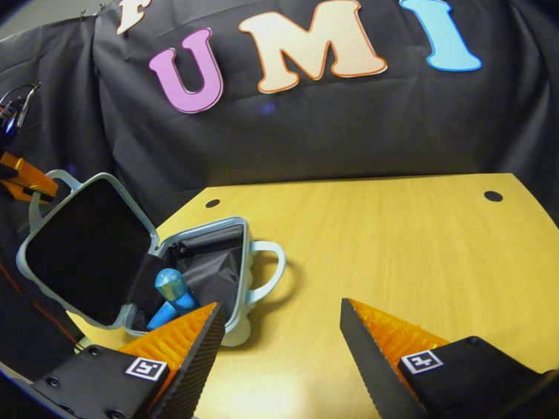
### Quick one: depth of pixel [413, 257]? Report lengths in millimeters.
Somewhere near 405 mm.

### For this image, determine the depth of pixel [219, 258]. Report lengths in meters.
About 0.506 m.

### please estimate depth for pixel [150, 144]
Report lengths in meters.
Close to 0.903 m.

